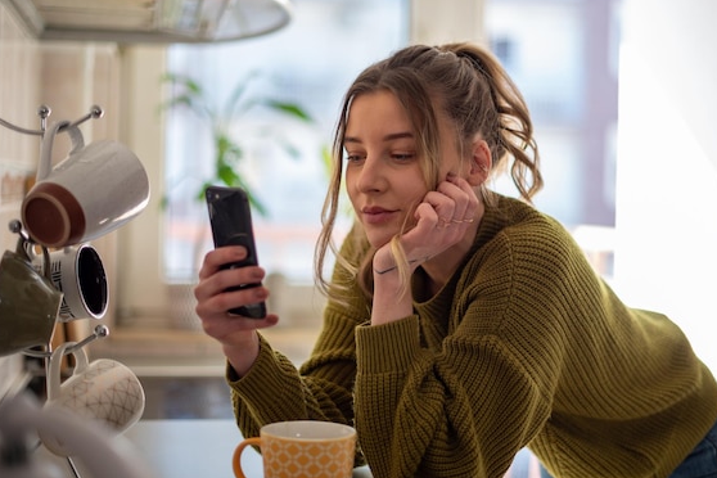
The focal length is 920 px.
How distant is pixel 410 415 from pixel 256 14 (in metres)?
0.76

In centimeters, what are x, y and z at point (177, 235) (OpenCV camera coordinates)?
(-51, -1, 263)

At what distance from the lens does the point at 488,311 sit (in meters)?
1.05

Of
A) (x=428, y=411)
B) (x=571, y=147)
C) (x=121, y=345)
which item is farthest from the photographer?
(x=571, y=147)

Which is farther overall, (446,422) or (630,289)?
(630,289)

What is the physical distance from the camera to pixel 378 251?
113cm

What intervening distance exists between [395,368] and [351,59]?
1.72m

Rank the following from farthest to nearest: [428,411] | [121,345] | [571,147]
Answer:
[571,147]
[121,345]
[428,411]

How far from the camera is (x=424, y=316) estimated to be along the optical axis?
126 cm

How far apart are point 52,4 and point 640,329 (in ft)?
3.36

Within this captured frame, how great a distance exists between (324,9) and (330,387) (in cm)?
164

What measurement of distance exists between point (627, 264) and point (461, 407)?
1772 millimetres

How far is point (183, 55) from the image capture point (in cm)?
259

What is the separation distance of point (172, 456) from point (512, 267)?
472 millimetres

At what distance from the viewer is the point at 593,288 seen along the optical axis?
1.18m

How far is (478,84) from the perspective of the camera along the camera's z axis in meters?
1.25

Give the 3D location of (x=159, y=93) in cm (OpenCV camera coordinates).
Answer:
(-55, -40, 257)

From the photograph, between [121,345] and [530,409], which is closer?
[530,409]

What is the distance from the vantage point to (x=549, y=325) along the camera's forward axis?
1.06 metres

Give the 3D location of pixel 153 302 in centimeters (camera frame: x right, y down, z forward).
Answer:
(-57, 18, 259)

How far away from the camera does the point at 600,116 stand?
2961 millimetres

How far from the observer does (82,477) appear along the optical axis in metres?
1.00

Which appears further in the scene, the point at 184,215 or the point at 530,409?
the point at 184,215
